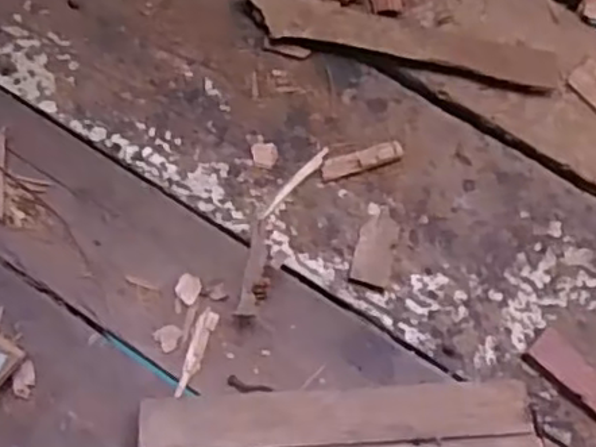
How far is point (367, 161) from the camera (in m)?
0.573
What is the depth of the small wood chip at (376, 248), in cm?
55.7
